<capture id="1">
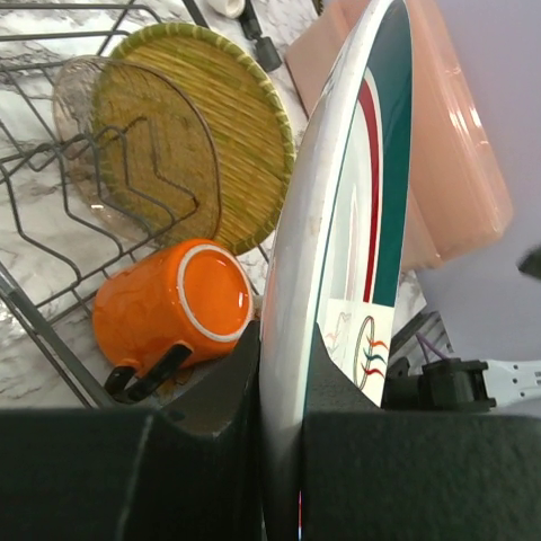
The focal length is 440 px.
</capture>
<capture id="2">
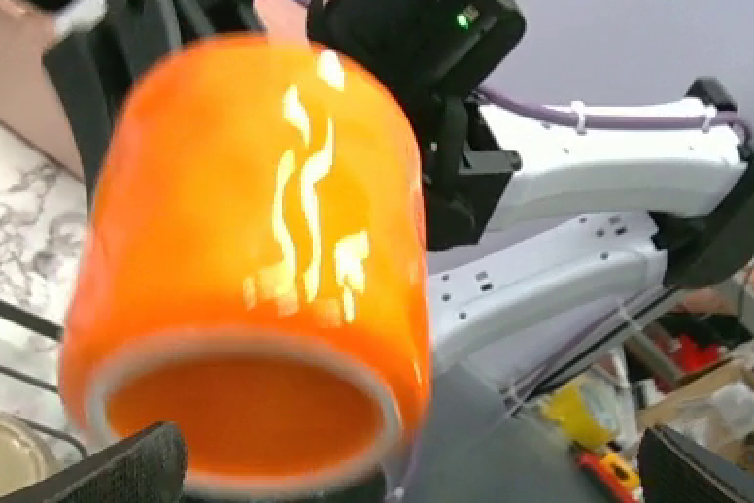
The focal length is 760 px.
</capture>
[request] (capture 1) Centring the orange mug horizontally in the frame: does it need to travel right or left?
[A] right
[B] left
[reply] [A] right
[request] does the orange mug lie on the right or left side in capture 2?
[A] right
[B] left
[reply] [B] left
